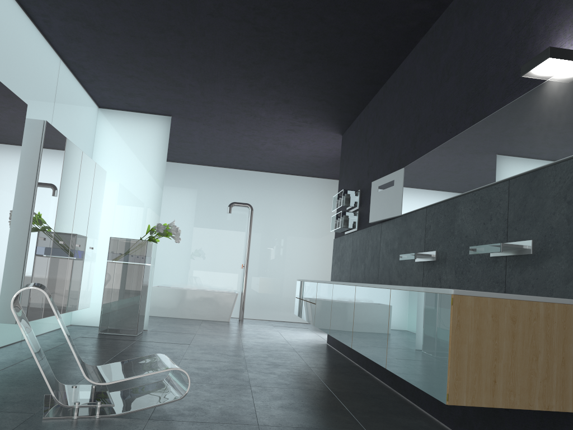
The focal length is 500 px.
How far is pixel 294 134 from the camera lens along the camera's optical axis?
9.34 meters

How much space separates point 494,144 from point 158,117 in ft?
21.7

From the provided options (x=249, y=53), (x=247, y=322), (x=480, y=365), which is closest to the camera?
(x=480, y=365)

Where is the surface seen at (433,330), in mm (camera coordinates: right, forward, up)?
(777, 2615, -549)

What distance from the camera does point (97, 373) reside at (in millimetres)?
3755

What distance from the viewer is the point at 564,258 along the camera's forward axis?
2.73m

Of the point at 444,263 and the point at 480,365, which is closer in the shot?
the point at 480,365

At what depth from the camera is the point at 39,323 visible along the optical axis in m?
6.91

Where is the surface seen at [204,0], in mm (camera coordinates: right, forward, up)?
(-830, 5024, 2277)

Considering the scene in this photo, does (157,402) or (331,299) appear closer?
(157,402)

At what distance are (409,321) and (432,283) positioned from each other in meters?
1.59

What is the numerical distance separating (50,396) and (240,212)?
9023 mm

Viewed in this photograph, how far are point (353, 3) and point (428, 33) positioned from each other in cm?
93

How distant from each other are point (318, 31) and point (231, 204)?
6875mm

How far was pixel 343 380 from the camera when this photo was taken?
18.2 ft

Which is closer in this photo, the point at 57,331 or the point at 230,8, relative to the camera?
the point at 230,8

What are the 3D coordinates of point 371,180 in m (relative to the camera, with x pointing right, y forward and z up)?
(1.18, 6.87, 0.63)

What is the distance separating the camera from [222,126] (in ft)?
30.4

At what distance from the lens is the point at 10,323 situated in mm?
5206

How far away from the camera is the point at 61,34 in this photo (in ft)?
19.9

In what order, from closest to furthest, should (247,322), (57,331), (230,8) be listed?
(230,8)
(57,331)
(247,322)

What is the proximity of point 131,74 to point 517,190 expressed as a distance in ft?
18.8

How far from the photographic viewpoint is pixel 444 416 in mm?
4022
